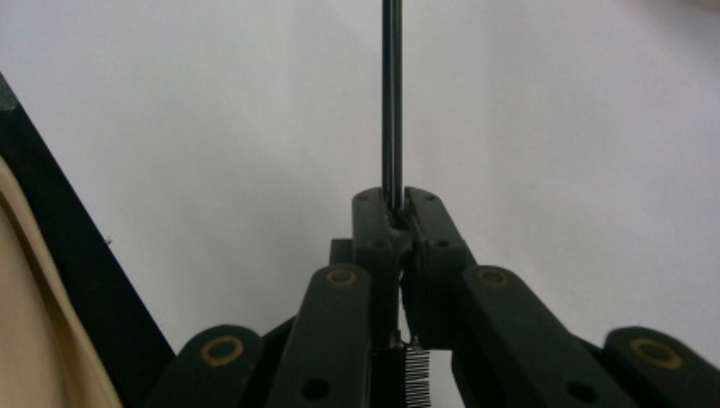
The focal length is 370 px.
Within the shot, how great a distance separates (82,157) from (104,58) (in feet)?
0.183

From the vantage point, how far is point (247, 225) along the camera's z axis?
0.617ft

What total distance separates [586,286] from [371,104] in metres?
0.132

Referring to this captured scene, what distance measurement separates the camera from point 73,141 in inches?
7.94

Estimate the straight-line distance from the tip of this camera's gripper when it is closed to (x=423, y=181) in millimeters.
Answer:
72

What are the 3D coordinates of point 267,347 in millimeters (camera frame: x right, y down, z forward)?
(-16, 25, 64)

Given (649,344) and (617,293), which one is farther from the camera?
(617,293)

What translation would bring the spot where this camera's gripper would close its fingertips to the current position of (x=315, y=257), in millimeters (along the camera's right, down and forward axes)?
(-30, 18, 71)

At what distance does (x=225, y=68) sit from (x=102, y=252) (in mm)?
145

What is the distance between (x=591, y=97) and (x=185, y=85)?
7.99 inches

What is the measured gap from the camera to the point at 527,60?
0.574 feet

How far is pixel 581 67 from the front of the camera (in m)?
0.172

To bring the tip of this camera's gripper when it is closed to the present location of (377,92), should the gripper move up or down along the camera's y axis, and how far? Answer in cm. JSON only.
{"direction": "up", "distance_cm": 6.4}

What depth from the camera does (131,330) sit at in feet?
0.746

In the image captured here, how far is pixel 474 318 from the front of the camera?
0.067 m

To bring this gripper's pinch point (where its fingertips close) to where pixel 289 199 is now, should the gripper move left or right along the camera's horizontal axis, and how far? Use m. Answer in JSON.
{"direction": "left", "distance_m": 0.044}

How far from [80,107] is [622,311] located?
29.3 centimetres

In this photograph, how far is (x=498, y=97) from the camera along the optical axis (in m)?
0.176

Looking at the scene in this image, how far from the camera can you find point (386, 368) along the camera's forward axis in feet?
0.269

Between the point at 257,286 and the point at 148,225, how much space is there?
0.068 meters

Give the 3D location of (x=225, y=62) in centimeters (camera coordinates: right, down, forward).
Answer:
(-7.0, -7.5, 19.4)

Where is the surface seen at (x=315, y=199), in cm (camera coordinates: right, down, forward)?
(-2.2, -0.3, 18.4)

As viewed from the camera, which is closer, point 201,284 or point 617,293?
point 617,293

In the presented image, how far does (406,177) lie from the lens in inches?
7.05

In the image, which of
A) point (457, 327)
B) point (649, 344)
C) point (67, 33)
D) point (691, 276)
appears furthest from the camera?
point (67, 33)

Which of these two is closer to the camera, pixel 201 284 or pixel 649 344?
pixel 649 344

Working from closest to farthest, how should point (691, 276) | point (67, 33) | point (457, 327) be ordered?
point (457, 327) → point (691, 276) → point (67, 33)
